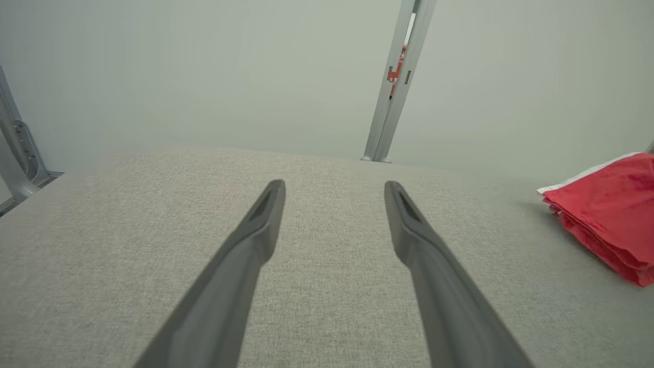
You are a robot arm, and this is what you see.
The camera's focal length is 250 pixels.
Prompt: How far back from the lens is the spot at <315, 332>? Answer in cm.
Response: 18.0

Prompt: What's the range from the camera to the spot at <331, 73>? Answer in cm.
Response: 64.2

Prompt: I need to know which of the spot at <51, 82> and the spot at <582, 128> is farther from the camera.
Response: spot at <582, 128>

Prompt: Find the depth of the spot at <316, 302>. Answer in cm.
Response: 19.9

